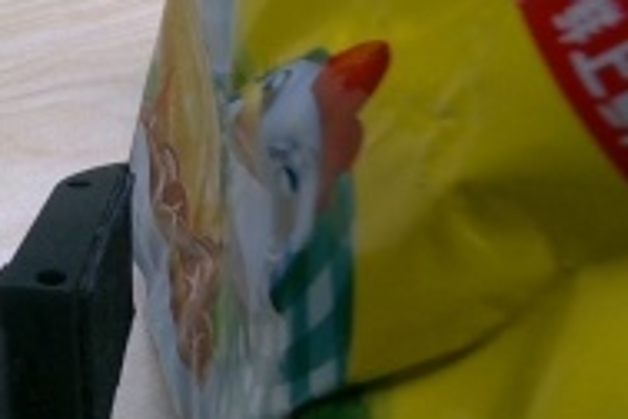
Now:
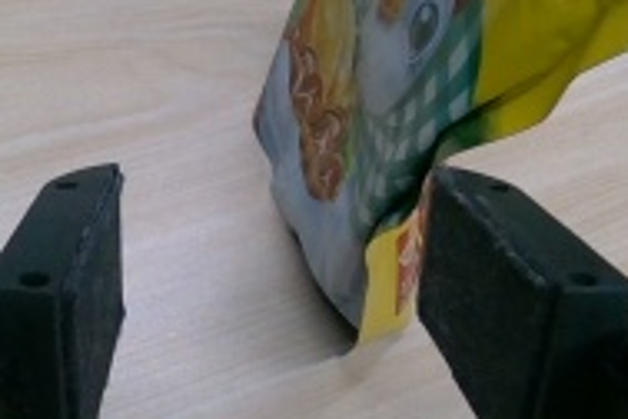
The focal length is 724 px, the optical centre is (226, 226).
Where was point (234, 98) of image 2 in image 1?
hidden
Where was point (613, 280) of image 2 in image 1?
on the gripper
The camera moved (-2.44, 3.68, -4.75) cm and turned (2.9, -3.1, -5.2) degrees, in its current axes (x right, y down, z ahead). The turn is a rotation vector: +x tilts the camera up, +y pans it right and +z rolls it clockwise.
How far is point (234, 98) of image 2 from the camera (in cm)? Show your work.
Match in image 1: hidden, so can't triangulate
Estimated depth ≈ 22.3 cm
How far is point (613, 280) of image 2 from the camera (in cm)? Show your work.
Match in image 1: it moves with the camera, so can't triangulate
Estimated depth ≈ 7.7 cm
